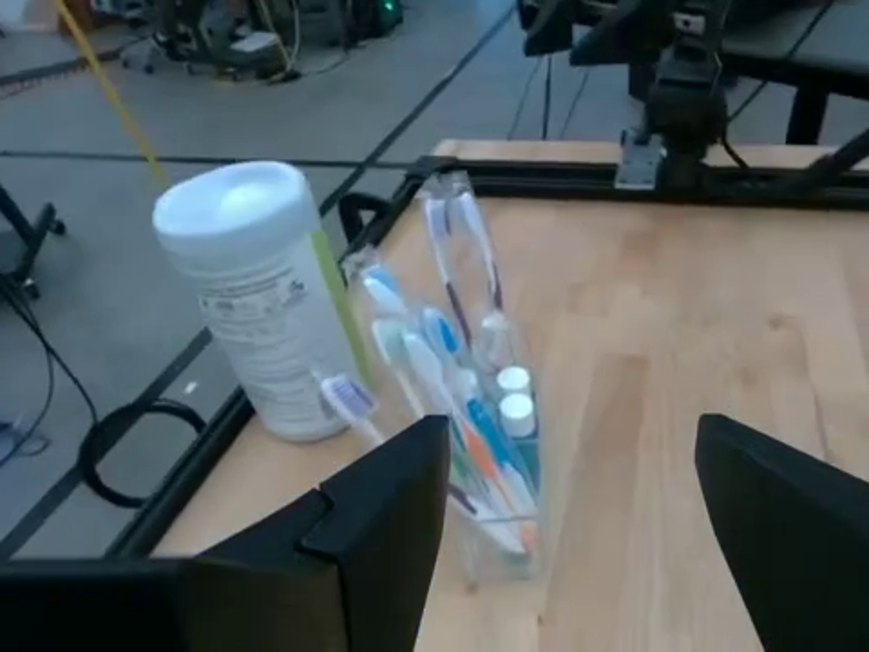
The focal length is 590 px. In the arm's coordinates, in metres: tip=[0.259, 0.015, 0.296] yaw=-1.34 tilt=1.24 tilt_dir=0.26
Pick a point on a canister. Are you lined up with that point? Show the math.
Canister: at (267, 308)
Spot straight below the gripper: below the image
Offset right in the image ≈ -0.198 m
Offset up in the image ≈ 0.257 m
Image right, in the arm's axes = (cos(yaw), sin(yaw)) = (cos(-1.34), sin(-1.34)) = (0.229, -0.973)
Image up, in the arm's axes = (-sin(yaw), cos(yaw)) = (0.973, 0.229)
Move = offset right × image right + offset up × image up = -0.198 × (0.229, -0.973) + 0.257 × (0.973, 0.229) = (0.205, 0.252) m
New position = tip + move = (0.259, 0.015) + (0.205, 0.252) = (0.464, 0.267) m
Length of the move = √(0.205² + 0.252²) = 0.325 m
Lined up (within 0.02 m)? 0.325 ≥ 0.02, so no
